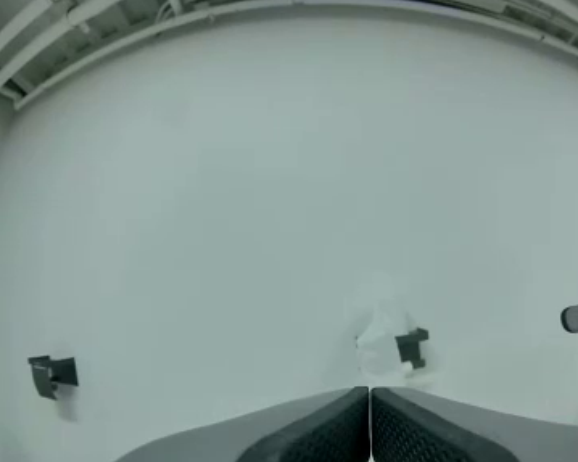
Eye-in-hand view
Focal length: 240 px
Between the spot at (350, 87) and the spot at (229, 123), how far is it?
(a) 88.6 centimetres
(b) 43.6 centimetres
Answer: (b)
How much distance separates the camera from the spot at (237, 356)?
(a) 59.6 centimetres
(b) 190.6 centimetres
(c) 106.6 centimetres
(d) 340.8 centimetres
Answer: (a)
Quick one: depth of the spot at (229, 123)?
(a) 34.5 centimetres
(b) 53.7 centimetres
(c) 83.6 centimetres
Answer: (c)
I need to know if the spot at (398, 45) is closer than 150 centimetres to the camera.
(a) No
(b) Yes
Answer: (b)
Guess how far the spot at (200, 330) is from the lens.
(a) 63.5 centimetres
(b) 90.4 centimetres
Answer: (a)
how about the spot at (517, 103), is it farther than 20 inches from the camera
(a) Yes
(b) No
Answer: (a)
